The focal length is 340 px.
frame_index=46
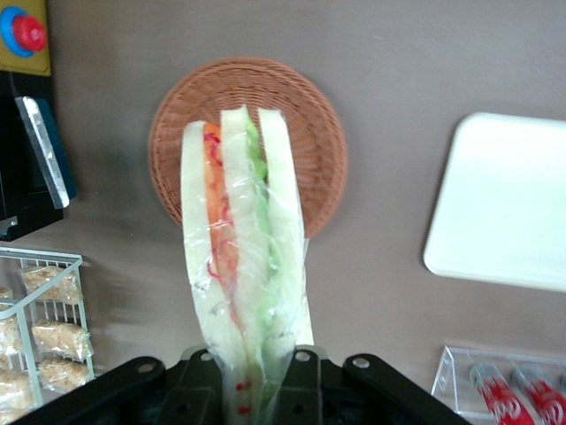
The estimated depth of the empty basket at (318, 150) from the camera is 52 cm.
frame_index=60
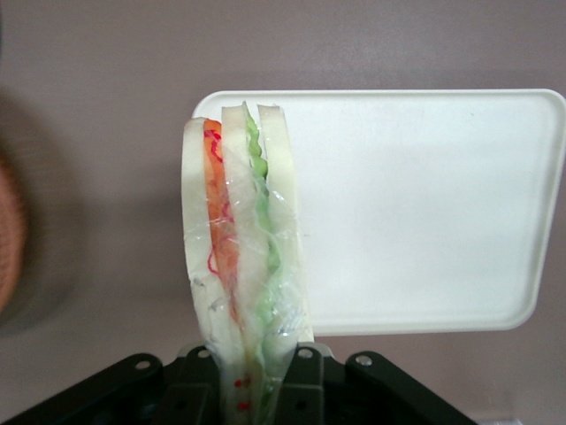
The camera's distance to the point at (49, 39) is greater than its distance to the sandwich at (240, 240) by 20 cm.
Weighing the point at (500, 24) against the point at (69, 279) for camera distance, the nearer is the point at (500, 24).
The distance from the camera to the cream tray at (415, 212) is 37 cm.
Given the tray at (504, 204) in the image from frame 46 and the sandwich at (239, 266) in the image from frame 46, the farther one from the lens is the tray.
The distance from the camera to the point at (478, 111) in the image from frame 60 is 35 cm.
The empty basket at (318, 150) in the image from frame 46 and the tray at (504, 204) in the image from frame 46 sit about 31 cm from each other.
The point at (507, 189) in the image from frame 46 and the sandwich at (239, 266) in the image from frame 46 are 56 cm apart.
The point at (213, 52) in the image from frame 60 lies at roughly 33 cm from the camera.
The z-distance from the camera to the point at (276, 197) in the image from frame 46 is 12 cm.
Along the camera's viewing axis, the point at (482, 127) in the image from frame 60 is 35 cm out.
